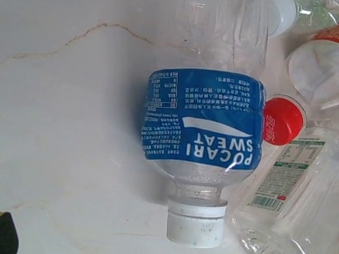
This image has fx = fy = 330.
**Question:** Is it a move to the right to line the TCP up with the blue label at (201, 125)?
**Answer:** Yes.

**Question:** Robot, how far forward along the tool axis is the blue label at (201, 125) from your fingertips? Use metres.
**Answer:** 0.07

